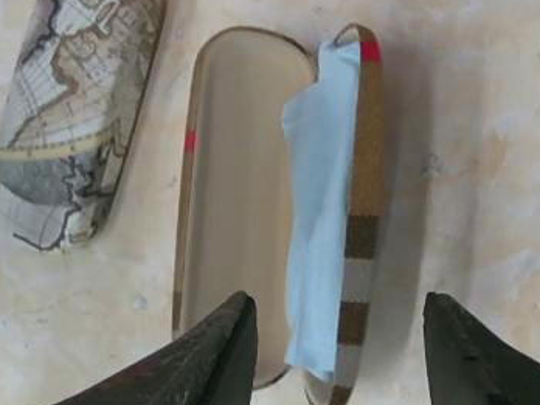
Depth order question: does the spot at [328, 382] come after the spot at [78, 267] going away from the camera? no
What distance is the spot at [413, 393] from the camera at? roughly 26.5 cm
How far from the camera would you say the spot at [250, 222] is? roughly 28.6 cm
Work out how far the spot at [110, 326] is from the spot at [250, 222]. roughly 11.2 cm
